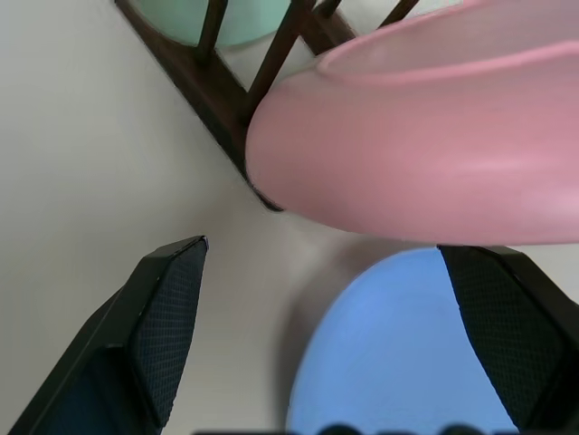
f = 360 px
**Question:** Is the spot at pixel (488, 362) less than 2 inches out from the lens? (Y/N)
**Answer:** N

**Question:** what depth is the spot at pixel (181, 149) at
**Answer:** 17.9 centimetres

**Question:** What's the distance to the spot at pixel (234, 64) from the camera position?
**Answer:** 20.5 centimetres

